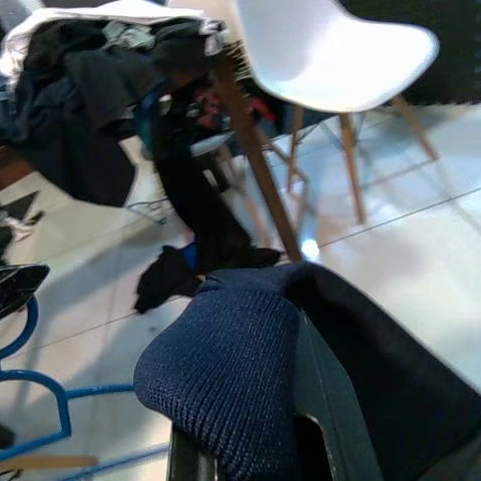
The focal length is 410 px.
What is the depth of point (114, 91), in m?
0.758
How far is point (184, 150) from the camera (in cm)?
117.0
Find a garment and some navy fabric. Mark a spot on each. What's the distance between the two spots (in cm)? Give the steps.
Garment: at (198, 390), depth ≈ 6.4 cm
Navy fabric: at (215, 373), depth ≈ 6.7 cm
Difference in the image plane ≈ 0.3 cm
Depth difference = 6.7 − 6.4 = 0.3 cm
Total distance = √(difference in the image plane² + depth difference²) = √(0.3² + 0.3²) = 0.4 cm
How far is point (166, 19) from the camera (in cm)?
83.3
